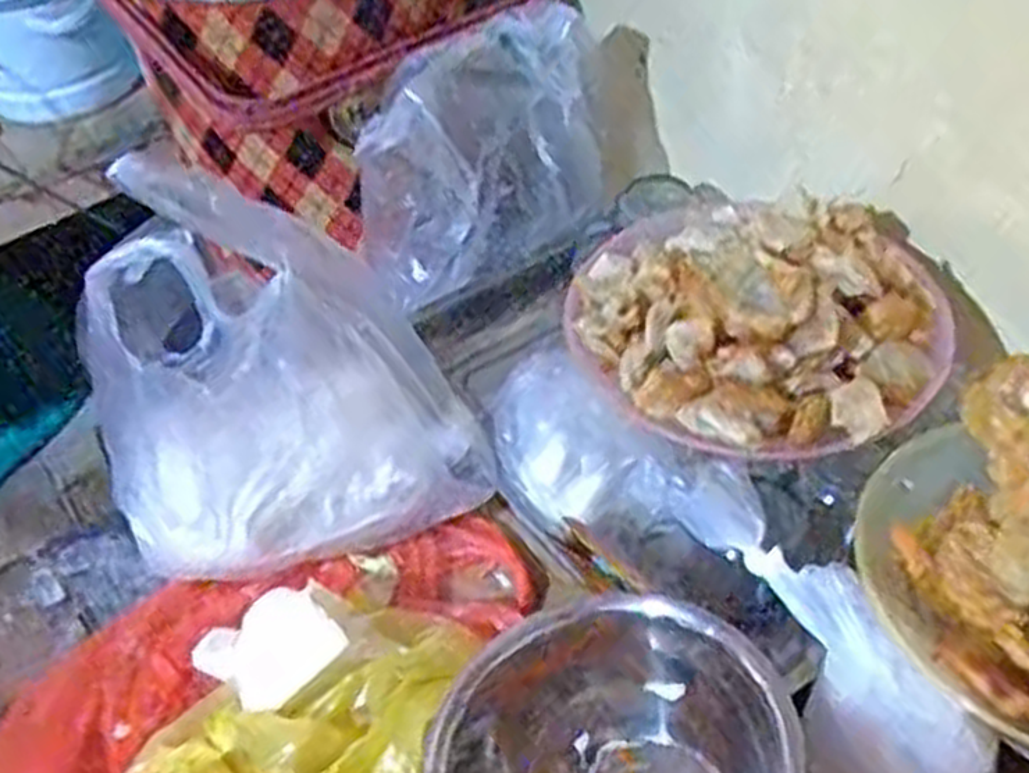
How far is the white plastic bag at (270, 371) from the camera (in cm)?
62.1
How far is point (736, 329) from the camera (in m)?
0.591
